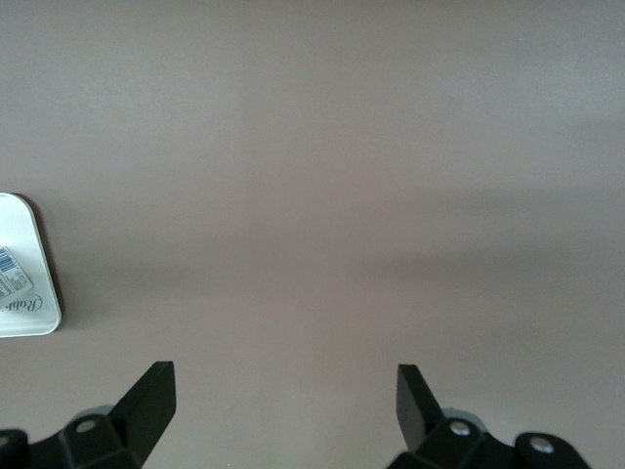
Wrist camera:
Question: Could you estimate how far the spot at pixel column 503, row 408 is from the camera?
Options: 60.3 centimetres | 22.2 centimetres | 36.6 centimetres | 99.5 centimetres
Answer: 60.3 centimetres

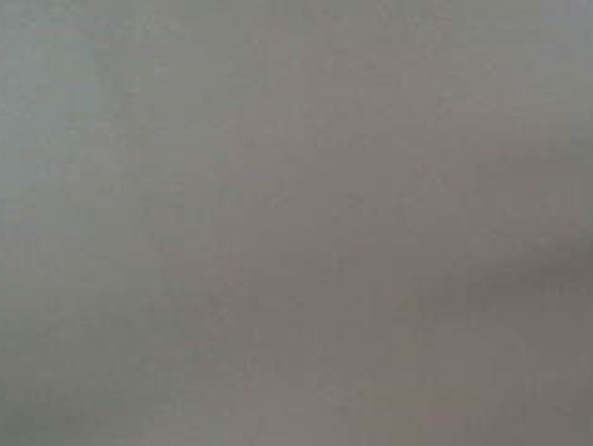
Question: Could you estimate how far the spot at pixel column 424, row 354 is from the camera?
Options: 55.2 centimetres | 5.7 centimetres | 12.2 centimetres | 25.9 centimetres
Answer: 55.2 centimetres

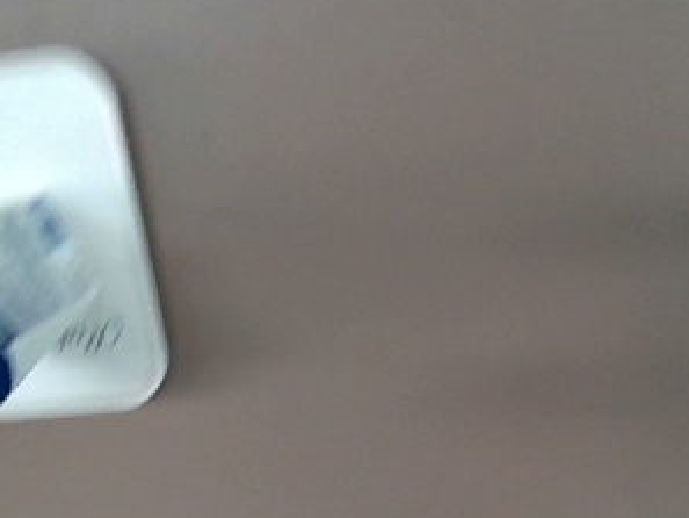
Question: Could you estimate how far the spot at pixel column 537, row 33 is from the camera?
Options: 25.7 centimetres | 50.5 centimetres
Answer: 50.5 centimetres

